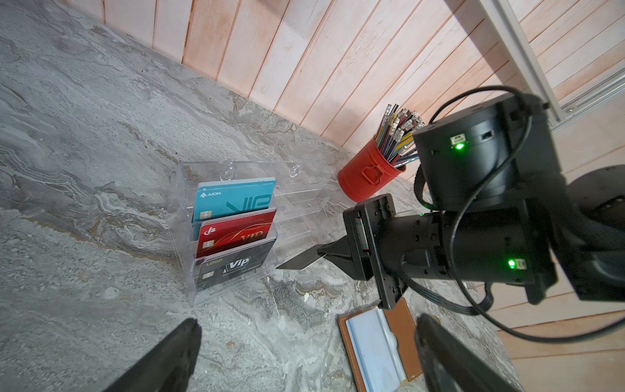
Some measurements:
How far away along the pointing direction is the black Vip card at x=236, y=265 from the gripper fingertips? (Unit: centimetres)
13.5 centimetres.
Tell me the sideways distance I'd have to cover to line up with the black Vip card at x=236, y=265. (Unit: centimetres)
Left by 7.7 centimetres.
